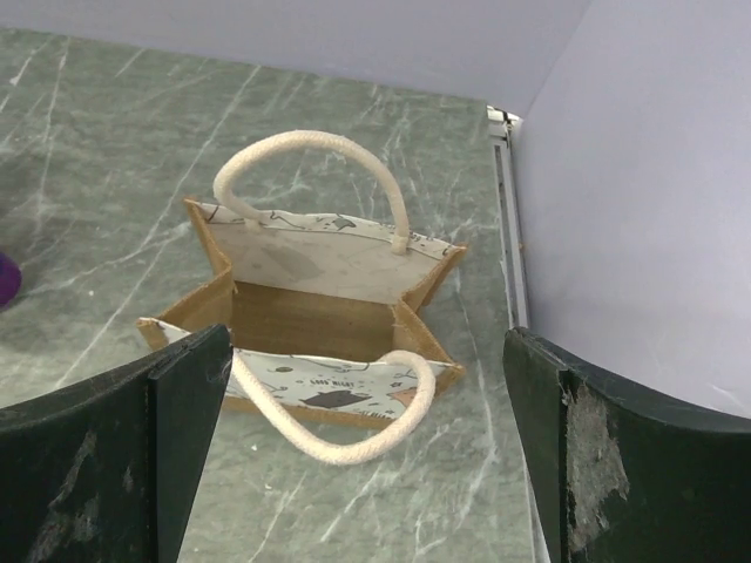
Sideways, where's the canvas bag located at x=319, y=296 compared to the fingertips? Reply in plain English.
Relative to the jaws, the side-to-side position of the canvas bag is 66 mm to the left.
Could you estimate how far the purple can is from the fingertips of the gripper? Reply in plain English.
Measured at the fingertips, my distance to the purple can is 438 mm.
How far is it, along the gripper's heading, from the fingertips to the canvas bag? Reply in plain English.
In the gripper's forward direction, the gap from the tips to the canvas bag measures 215 mm.
